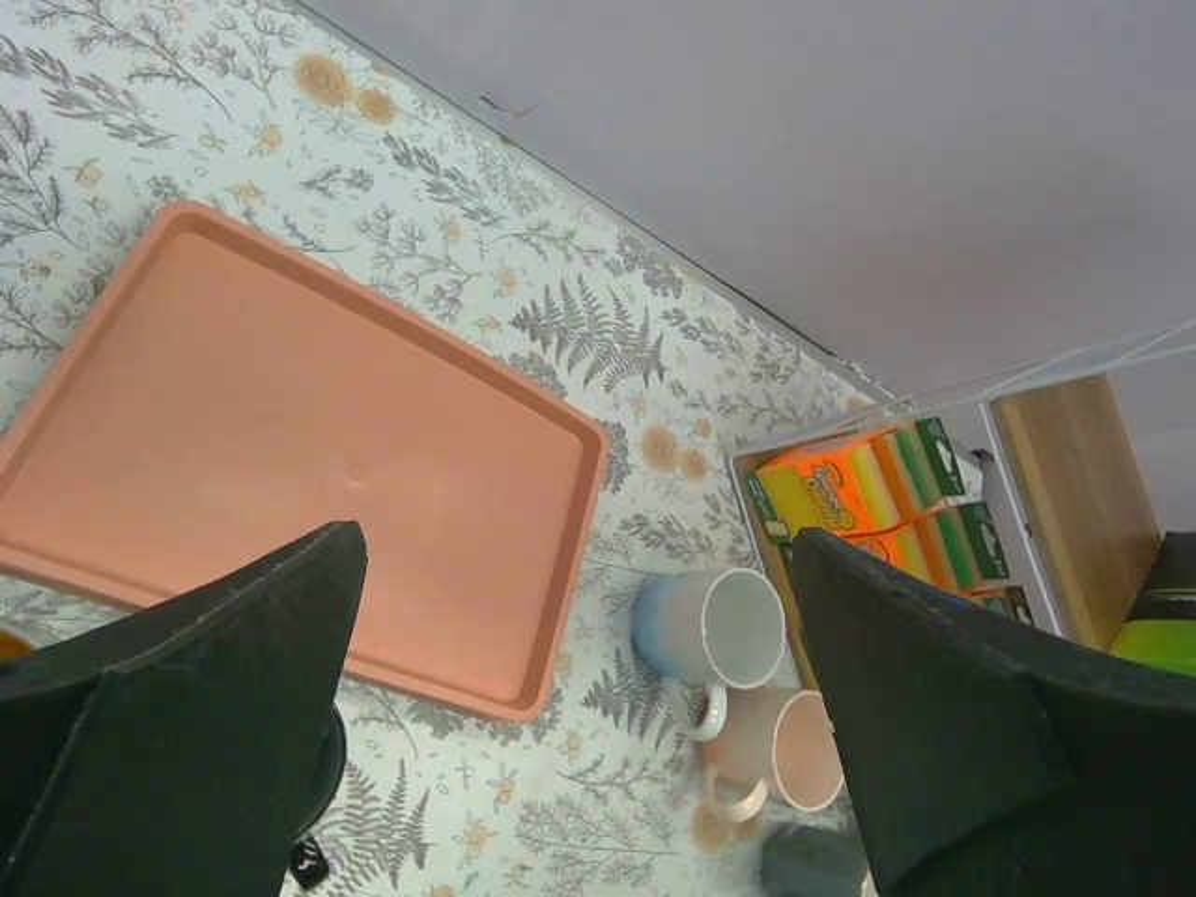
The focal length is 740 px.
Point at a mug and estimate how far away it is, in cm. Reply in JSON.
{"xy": [683, 621], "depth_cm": 54.1}
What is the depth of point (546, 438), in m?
0.560
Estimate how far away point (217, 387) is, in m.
0.438
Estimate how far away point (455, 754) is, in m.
0.494
